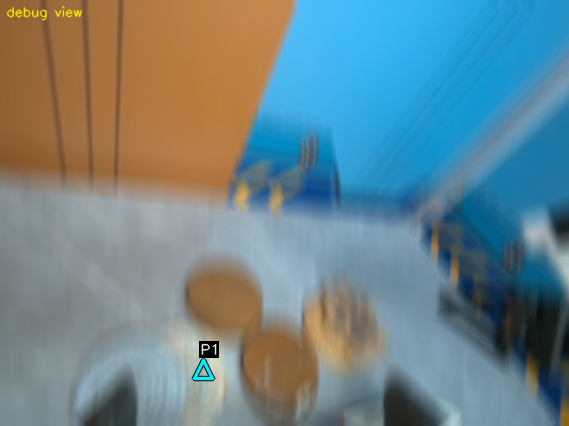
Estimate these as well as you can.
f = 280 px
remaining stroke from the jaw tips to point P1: 169 millimeters.
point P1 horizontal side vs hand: Left.
